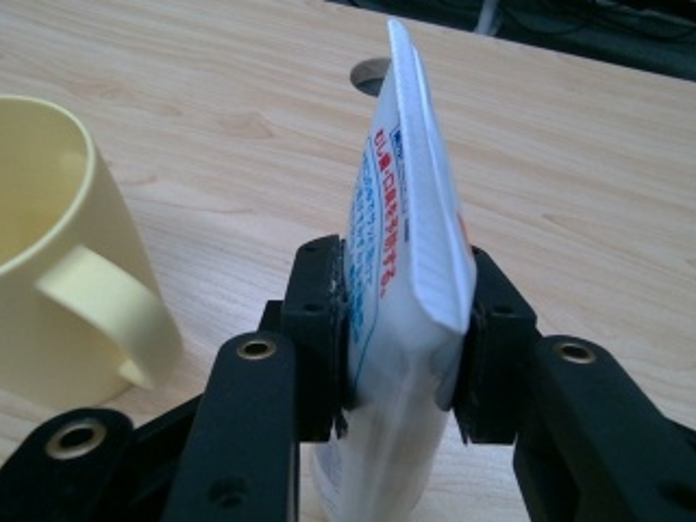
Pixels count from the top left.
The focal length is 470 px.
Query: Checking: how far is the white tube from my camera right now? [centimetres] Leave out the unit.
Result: 7.3
